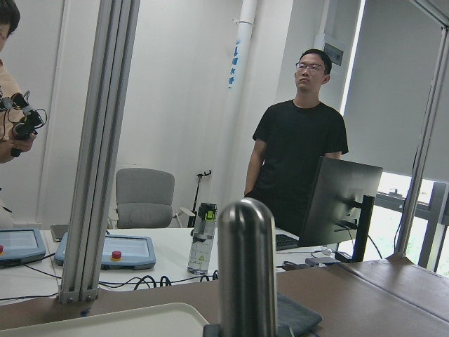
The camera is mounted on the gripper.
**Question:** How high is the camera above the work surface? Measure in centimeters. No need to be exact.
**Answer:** approximately 37 cm

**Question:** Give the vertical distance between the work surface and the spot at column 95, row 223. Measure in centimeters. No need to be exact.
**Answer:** approximately 15 cm

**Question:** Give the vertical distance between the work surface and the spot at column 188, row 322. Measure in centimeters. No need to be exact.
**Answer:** approximately 0 cm

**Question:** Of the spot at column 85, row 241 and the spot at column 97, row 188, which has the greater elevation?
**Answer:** the spot at column 97, row 188

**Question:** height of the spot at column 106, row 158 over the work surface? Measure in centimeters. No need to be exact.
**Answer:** approximately 27 cm

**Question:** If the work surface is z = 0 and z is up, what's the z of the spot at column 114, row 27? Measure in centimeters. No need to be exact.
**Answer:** approximately 50 cm

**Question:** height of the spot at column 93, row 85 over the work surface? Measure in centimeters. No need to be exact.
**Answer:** approximately 40 cm

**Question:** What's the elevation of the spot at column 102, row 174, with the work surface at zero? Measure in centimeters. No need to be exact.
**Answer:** approximately 24 cm

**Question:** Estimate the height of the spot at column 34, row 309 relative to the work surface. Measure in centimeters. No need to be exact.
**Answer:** approximately 0 cm

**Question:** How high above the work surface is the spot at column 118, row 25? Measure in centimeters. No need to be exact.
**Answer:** approximately 51 cm

